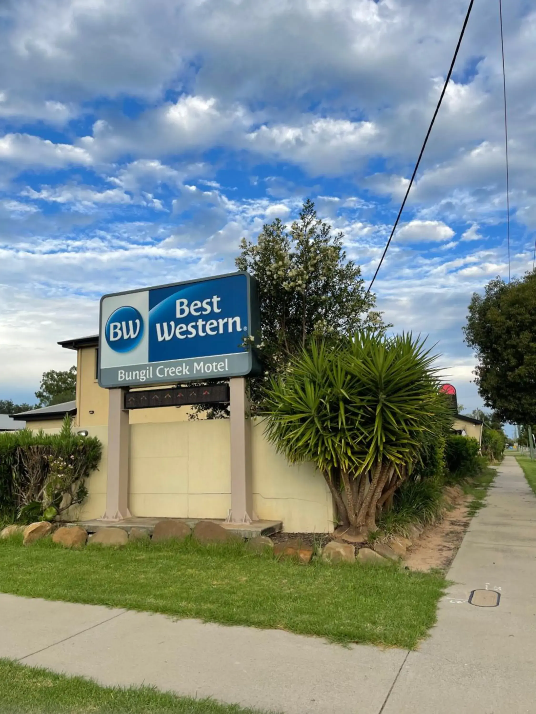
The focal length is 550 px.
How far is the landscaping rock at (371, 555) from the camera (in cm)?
723.4
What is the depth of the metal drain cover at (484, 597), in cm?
600.8
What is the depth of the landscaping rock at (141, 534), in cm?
894.5
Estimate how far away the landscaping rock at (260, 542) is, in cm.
790.2
